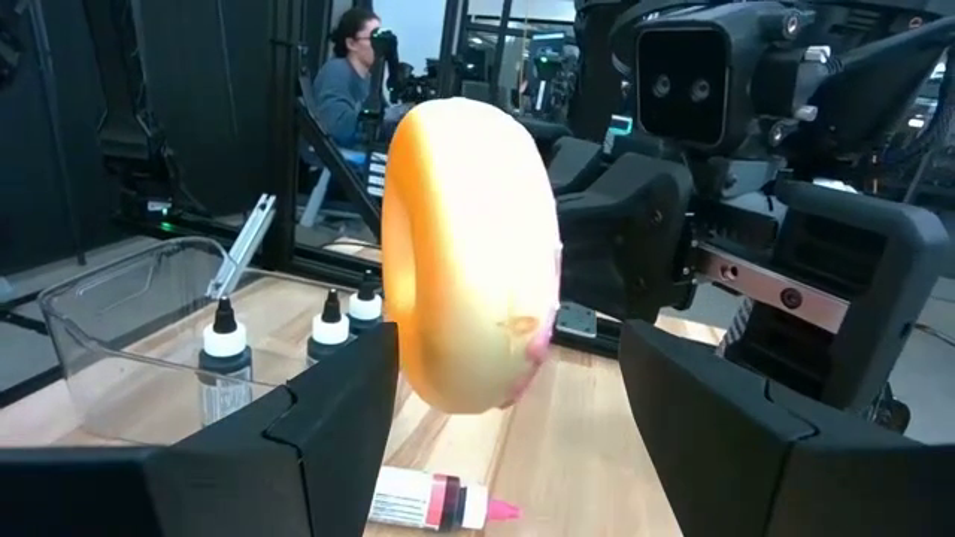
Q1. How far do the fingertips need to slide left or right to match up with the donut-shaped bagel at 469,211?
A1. About 1.2 cm to the left, I think.

